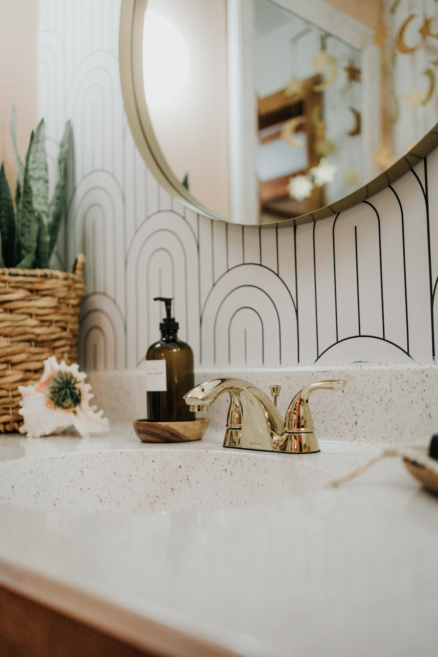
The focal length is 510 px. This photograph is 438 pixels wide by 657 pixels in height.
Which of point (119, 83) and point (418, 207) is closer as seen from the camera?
point (418, 207)

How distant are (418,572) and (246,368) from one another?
57cm

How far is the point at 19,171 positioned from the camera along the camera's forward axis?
1.03 metres

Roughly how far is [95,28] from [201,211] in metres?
0.60

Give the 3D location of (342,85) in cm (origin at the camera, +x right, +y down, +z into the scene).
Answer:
(17, -34, 71)

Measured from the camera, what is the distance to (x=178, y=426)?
761mm

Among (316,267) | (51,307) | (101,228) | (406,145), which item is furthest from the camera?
(101,228)

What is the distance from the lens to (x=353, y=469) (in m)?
0.45

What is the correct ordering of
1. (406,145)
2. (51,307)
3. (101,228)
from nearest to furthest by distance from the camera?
(406,145) → (51,307) → (101,228)

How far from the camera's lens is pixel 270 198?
0.79 m

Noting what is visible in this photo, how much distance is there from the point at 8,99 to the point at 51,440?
0.83 meters

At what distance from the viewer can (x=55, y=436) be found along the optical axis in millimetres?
894

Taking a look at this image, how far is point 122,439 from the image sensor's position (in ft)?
2.69

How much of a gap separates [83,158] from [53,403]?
2.00 feet

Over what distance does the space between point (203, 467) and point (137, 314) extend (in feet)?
1.40

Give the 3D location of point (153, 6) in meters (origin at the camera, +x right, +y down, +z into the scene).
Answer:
(-0.13, -0.62, 0.98)

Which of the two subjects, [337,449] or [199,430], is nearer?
[337,449]

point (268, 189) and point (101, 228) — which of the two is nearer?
point (268, 189)

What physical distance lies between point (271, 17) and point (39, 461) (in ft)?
2.45

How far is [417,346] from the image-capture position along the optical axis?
0.65 meters

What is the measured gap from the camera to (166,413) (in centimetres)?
79

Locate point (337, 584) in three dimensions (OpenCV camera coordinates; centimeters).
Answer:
(6, 13, 25)

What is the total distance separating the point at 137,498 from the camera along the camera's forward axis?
68cm
